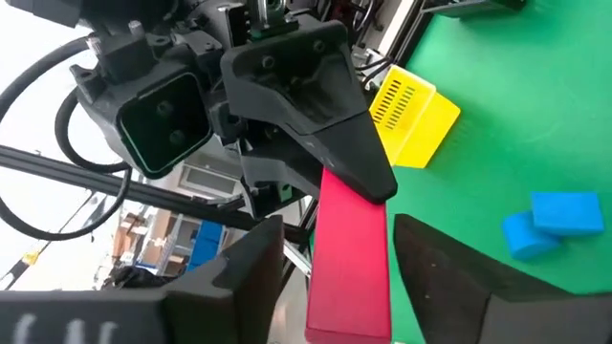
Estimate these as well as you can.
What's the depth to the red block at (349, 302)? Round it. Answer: From the viewpoint of this photo, the red block at (349, 302) is 9 cm away.
